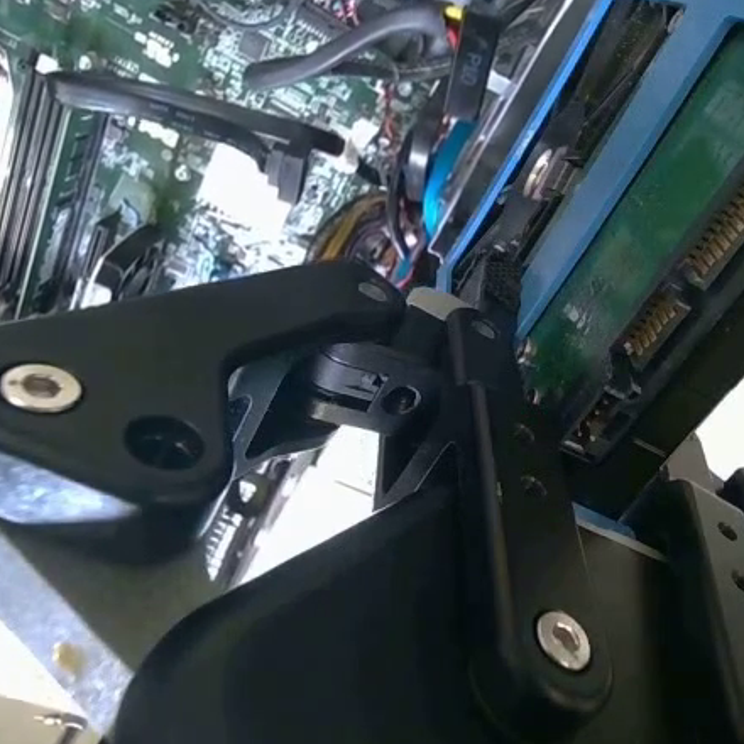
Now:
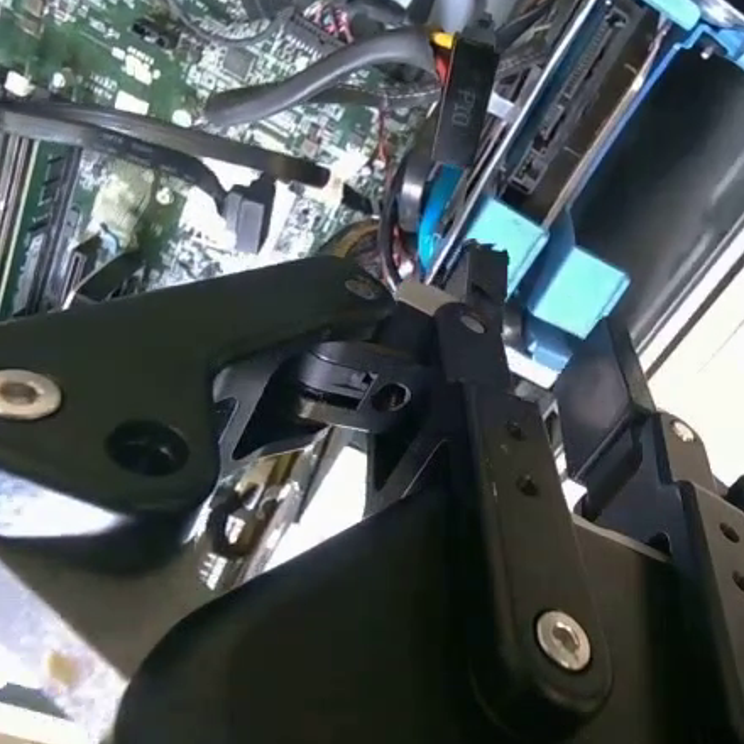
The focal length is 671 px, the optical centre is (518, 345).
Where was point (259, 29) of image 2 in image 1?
[273, 14]
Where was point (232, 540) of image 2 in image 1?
[245, 500]
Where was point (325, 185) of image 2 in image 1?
[340, 154]
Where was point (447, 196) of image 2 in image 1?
[450, 165]
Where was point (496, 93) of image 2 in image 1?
[495, 70]
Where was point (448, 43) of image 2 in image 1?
[458, 14]
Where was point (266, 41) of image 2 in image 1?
[278, 26]
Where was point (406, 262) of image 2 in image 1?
[412, 232]
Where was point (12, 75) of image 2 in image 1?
[43, 57]
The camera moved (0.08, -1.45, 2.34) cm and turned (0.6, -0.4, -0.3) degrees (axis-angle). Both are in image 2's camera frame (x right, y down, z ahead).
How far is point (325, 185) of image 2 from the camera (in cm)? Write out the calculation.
Match in image 1: (340, 154)
Lens distortion: small
Without the rotation = (340, 154) rotated by (-0.6, 0.4, 0.3) degrees = (346, 161)
Shift in y = 161 − 185 = -24 px
Pixels from centre = 161 − 345 = -184 px
Depth = (focal length × move down − pixels from centre × move ahead) / shift = (671 × (-1.45) − (-184) × 2.34) / (-24) = (-972.95 − (-430.56)) / (-24) = -542.39 / (-24) = 22.6 cm
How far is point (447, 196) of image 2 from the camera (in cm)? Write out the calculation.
Match in image 1: (450, 165)
Lens distortion: small
Without the rotation = (450, 165) rotated by (-0.6, 0.4, 0.3) degrees = (456, 172)
Shift in y = 172 − 196 = -24 px
Pixels from centre = 172 − 345 = -173 px
Depth = (focal length × move down − pixels from centre × move ahead) / shift = (671 × (-1.45) − (-173) × 2.34) / (-24) = (-972.95 − (-404.82)) / (-24) = -568.13 / (-24) = 23.7 cm
